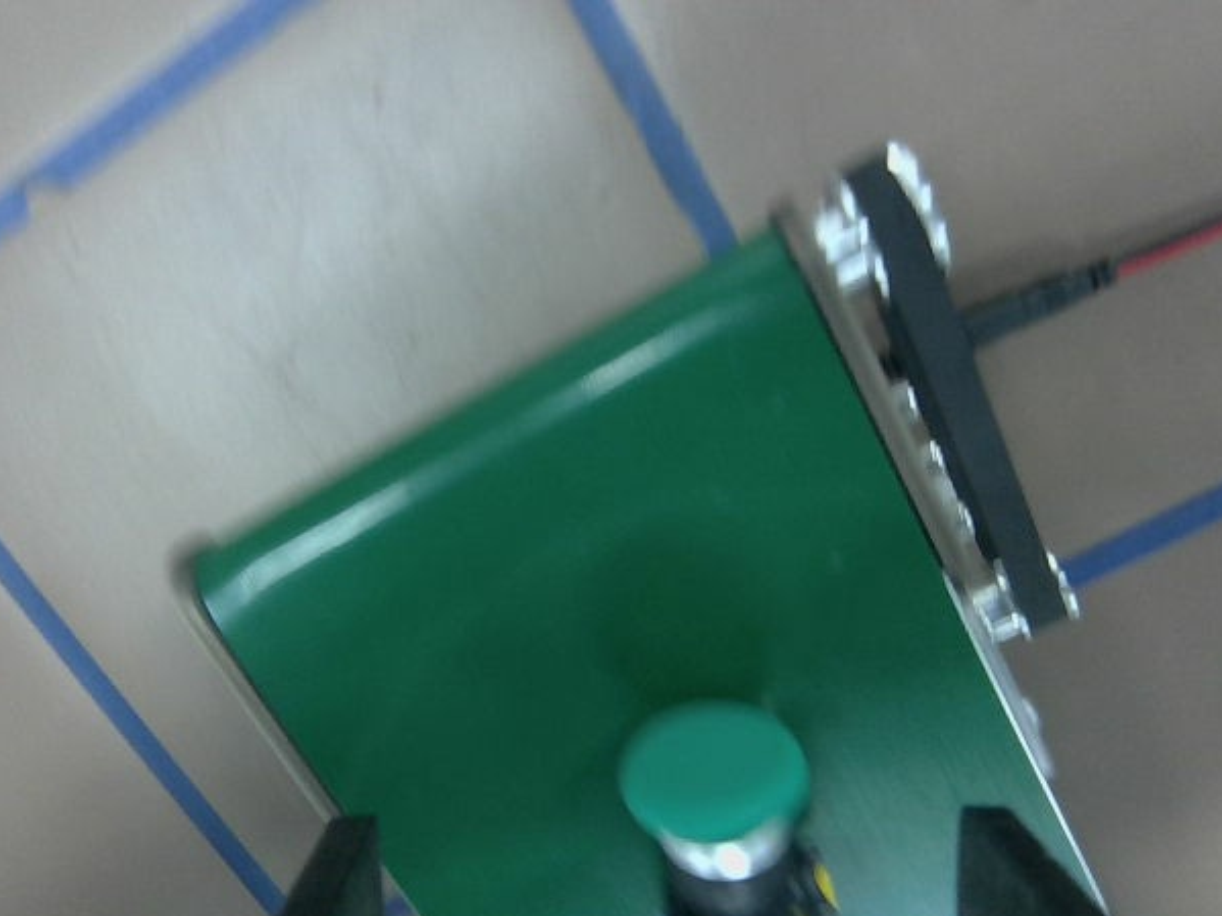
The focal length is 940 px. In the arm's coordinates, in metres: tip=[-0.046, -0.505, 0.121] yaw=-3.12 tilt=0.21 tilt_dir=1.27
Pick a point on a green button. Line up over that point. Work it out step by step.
Green button: at (715, 770)
Where the gripper would land: (658, 666)
Error right in the picture ≈ 0.013 m
Error up in the picture ≈ -0.021 m
Picture right, in the arm's axes = (cos(yaw), sin(yaw)) = (cos(-3.12), sin(-3.12)) = (-1.000, -0.022)
Picture up, in the arm's axes = (-sin(yaw), cos(yaw)) = (0.022, -1.000)
Move = error right * picture right + error up * picture up = 0.013 * (-1.000, -0.022) + (-0.021) * (0.022, -1.000) = (-0.013, 0.021) m
New position = tip + move = (-0.046, -0.505) + (-0.013, 0.021) = (-0.059, -0.484) m
Length of the move = sqrt((-0.013)^2 + 0.021^2) = 0.025 m
Lined up before moving (within 0.02 m)? 0.025 >= 0.02, so no
